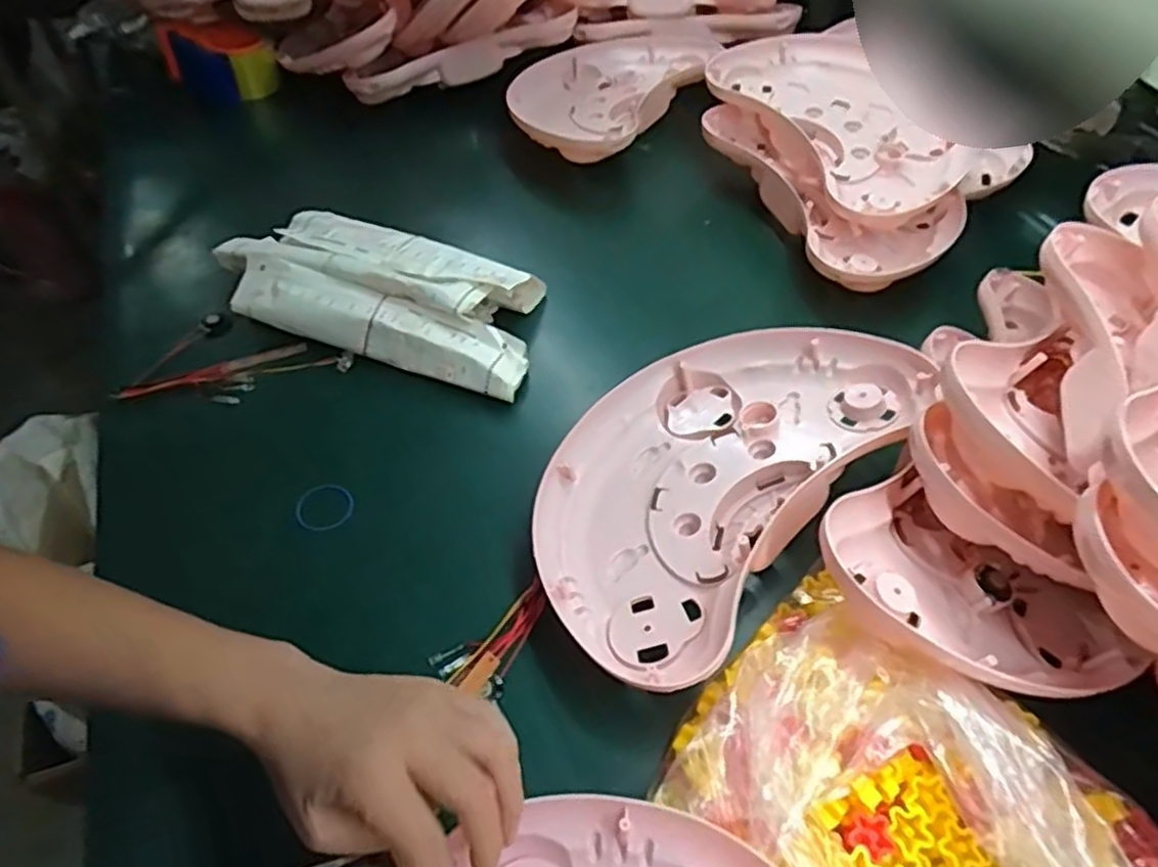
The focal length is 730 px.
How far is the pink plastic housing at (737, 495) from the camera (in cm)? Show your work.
Endpoints: (889, 338), (615, 678)
True span ≈ 33.7 cm
Span in the image = sqrt((889 - 615)^2 + (678 - 338)^2) = 437 px
Distance from the camera = focal length * true span / span in the image = 730 * 33.7 / 437 = 56.3 cm
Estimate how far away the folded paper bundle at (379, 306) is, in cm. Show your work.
Endpoints: (213, 249), (526, 352)
True span ≈ 33.3 cm
Span in the image = sqrt((526 - 213)^2 + (352 - 249)^2) = 330 px
Distance from the camera = focal length * true span / span in the image = 730 * 33.3 / 330 = 73.7 cm
